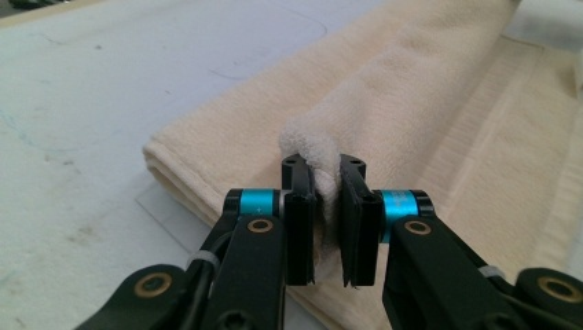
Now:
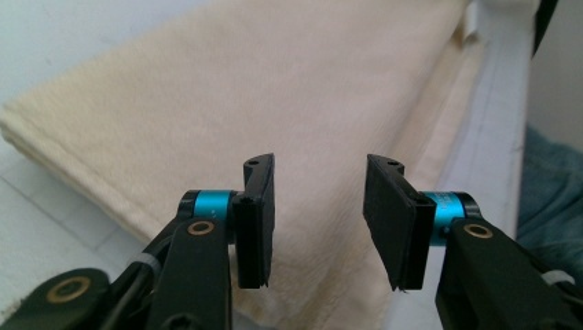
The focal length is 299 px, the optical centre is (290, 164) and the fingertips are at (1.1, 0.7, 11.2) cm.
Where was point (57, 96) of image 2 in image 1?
[194, 128]
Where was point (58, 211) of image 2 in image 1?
[186, 239]
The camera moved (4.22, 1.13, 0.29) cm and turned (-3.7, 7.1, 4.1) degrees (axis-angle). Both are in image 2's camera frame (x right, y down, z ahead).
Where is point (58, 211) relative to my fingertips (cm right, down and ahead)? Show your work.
In image 1: (186, 239)
Lens distortion: small
With the camera's turn undone = (186, 239) rotated by (3.7, -7.1, -4.1) degrees = (150, 231)
Disparity in x = 150 − 58 = 92 px
Pixels from centre = 150 − 290 = -140 px
Depth = (focal length × move right − pixels from centre × move ahead) ÷ disparity = (299 × 4.22 − (-140) × 0.29) ÷ 92 = (1261.78 − (-40.6)) ÷ 92 = 1302.38 ÷ 92 = 14.2 cm
Right of the camera ≈ -11.2 cm
Down from the camera ≈ 2.2 cm
Offset = (right, down, depth) − fingertips = (-11.2, 2.2, 14.2) − (1.1, 0.7, 11.2) = (-12.3, 1.5, 3.0) cm
Is that point where the fingertips would close? no
